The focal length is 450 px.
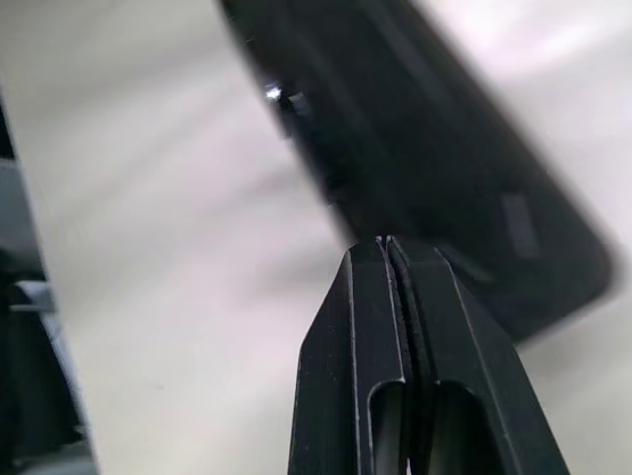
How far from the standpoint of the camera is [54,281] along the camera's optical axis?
198 mm

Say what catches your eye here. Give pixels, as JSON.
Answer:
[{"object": "case", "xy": [418, 146]}]

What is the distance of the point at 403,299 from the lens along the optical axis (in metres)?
0.071

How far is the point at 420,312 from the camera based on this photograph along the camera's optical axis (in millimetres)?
66

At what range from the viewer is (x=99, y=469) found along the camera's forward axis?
16.7 centimetres

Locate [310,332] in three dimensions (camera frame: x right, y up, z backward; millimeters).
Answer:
(-1, -14, -67)

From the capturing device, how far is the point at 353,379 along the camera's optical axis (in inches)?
2.32

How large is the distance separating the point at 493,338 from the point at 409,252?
0.021m

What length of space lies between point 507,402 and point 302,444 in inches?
1.02

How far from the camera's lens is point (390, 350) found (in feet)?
0.203

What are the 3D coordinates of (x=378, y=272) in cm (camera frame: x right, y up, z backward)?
(1.0, -0.6, -7.5)

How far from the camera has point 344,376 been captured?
0.196 ft

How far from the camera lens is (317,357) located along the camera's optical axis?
6.3 cm
